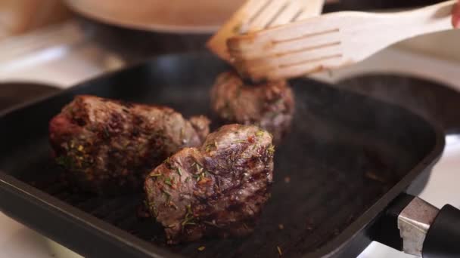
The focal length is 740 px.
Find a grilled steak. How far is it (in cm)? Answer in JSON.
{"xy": [119, 141], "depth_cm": 47.9}
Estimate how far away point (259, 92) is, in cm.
52.3
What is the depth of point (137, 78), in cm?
60.4
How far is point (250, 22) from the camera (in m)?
0.528
